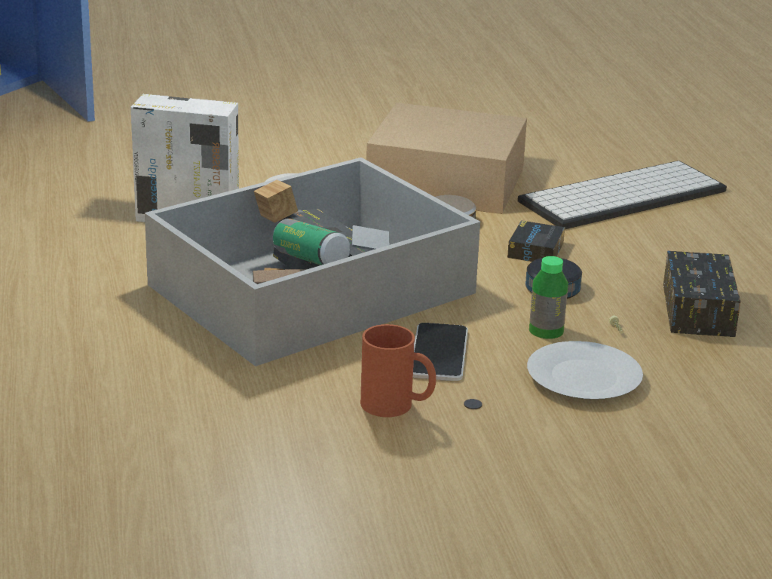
Q1. Is the box at pixel (182, 150) less than 4 ft from the camera? Return a boolean.
A1. False

Q2. 20 ft — is the surface at (126, 193) closer than that to the camera? Return a boolean.
A2. True

Q3. Estimate how far from the lens the tile at pixel (369, 237) is.
A3. 7.8 ft

Q4. So how far away from us is the surface at (687, 50) in this picture?
A4. 11.5 ft

